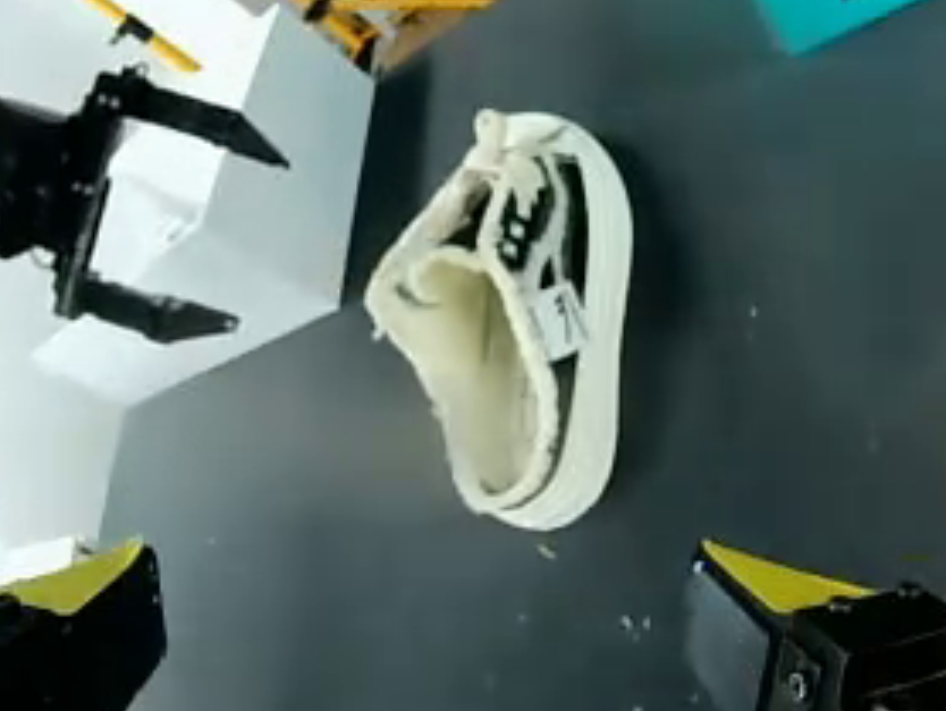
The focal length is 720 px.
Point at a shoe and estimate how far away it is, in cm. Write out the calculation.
Position in the image: (498, 229)
Opposite edges: (368, 308), (622, 328)
Size in the image = √((622 - 368)² + (328 - 308)²) = 255 px
Actual size ≈ 13.1 cm
Distance from the camera = focal length · actual size / size in the image = 720 · 13.1 / 255 = 37.0 cm
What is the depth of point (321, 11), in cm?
214.5
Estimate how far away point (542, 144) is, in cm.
41.4
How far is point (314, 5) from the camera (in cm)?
214.2
